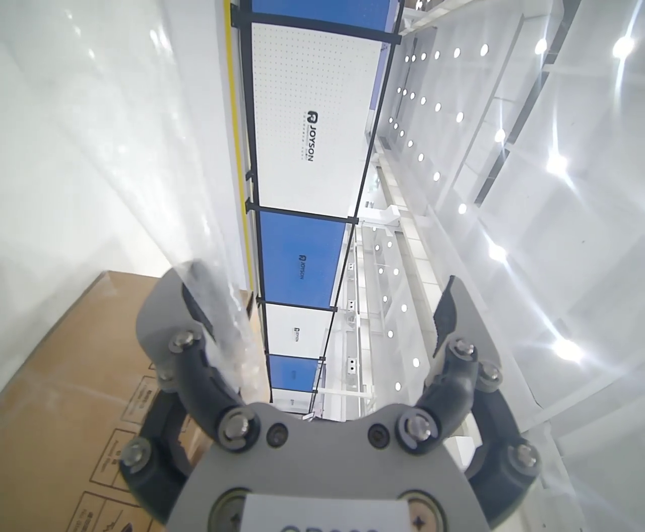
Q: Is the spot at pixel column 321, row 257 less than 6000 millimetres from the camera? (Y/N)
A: Y
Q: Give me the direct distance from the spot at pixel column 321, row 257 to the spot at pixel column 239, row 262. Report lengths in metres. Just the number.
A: 0.930
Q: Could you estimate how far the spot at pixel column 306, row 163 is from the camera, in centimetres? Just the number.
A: 218.9
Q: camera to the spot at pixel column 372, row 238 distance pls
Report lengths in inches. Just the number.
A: 393.4
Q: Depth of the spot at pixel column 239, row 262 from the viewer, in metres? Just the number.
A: 2.565
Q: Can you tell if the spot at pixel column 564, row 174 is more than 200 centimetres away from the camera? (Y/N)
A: Y
